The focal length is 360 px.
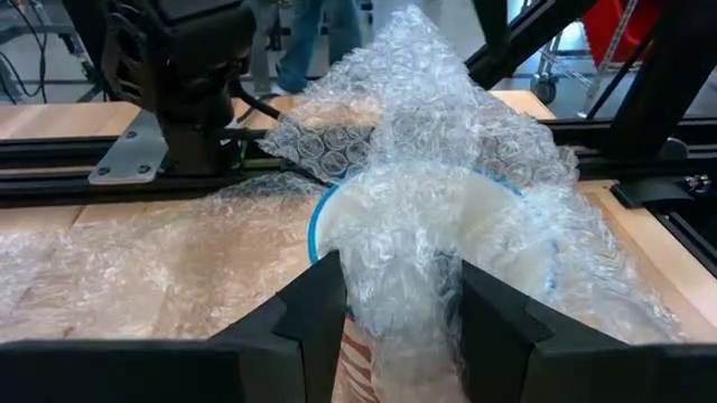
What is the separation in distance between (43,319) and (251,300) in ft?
0.401

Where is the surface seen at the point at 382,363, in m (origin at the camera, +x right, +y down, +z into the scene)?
(0.005, 0.040, 0.092)

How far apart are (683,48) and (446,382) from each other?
0.288 m

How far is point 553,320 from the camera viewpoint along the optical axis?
64mm

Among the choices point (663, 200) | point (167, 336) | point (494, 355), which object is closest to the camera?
point (494, 355)

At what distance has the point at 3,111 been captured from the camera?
1.375ft

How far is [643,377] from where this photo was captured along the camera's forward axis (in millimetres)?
38

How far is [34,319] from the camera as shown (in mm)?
214

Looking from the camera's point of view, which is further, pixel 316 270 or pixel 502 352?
pixel 316 270

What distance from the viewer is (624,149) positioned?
0.990 feet

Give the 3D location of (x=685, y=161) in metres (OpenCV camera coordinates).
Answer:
(0.274, -0.037, 0.304)

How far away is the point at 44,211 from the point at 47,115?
0.197 meters

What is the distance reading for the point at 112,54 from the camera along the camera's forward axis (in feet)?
0.753

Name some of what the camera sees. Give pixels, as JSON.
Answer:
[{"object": "blue-rimmed mug", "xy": [317, 224]}]

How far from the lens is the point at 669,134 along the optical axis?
28.4 cm

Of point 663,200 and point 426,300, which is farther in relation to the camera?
point 663,200

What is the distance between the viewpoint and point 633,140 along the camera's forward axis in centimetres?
29.3

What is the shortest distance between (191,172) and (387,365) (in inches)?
10.24
